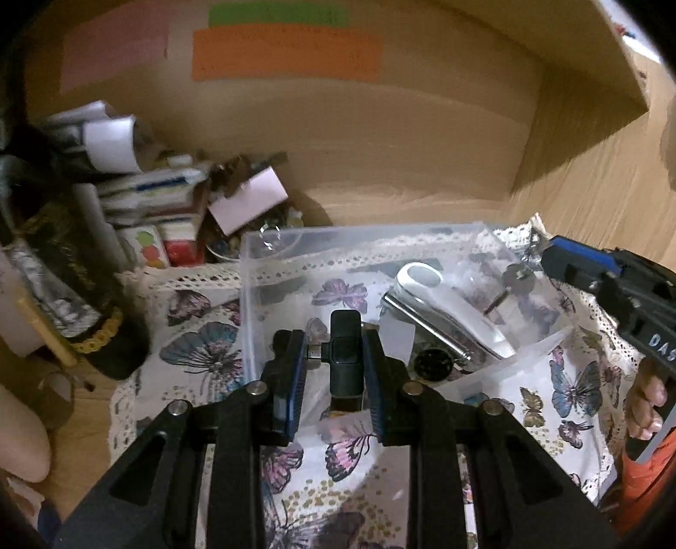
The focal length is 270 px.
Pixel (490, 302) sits 279 mm from the camera.
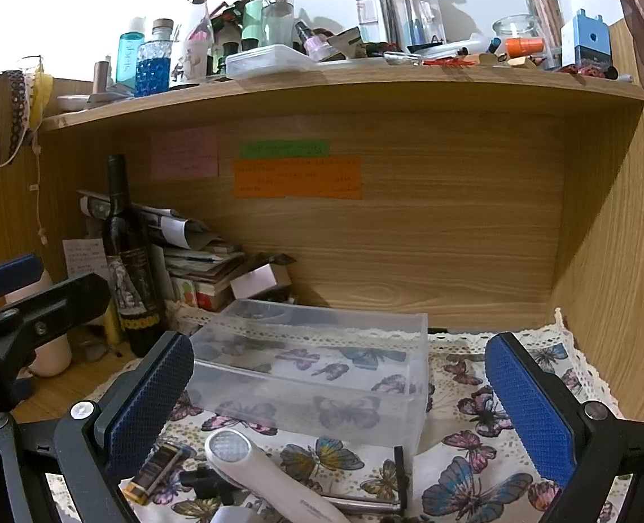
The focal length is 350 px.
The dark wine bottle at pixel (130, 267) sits 423 mm from the camera.
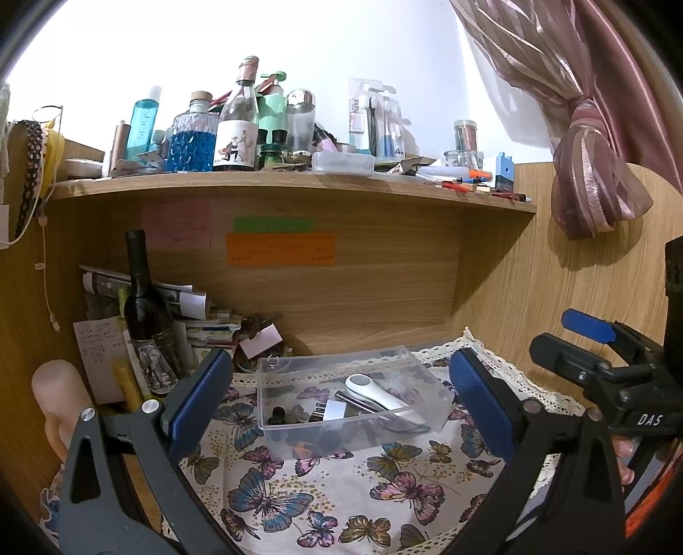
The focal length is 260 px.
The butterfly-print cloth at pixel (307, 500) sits 217 mm from the camera.
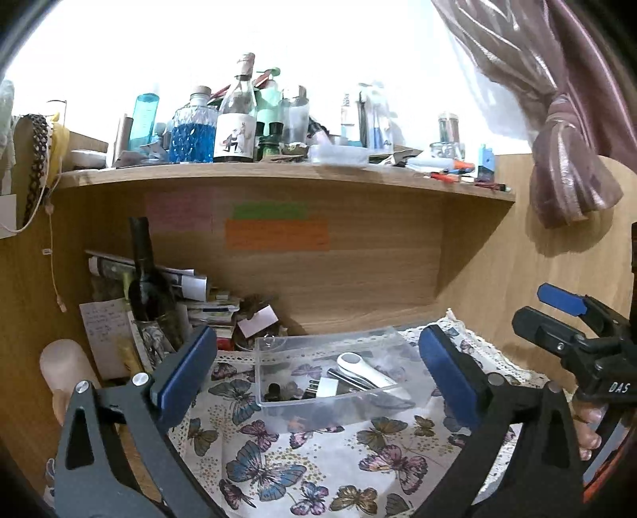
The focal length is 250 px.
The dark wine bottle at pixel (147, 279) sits 270 mm from the camera.
